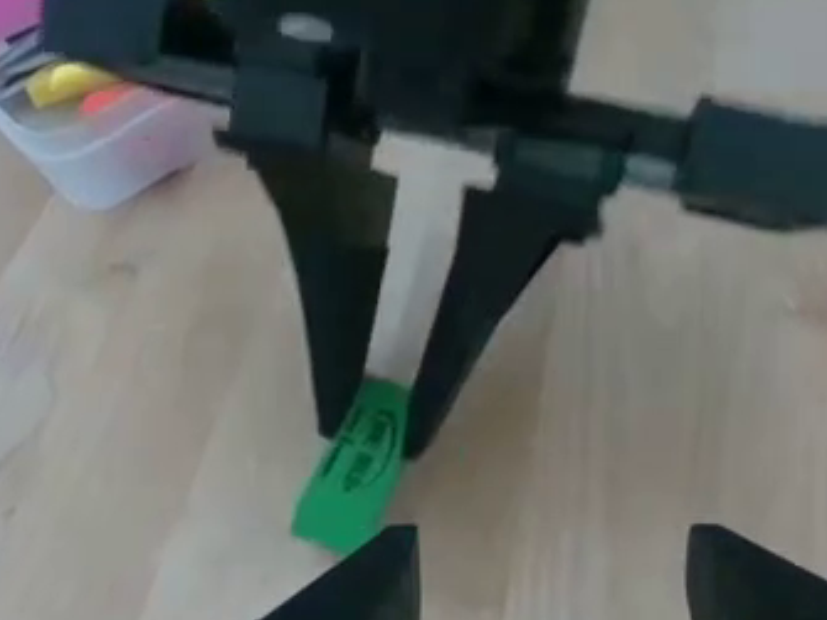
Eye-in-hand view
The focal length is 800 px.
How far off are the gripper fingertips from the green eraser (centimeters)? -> 10.4 cm
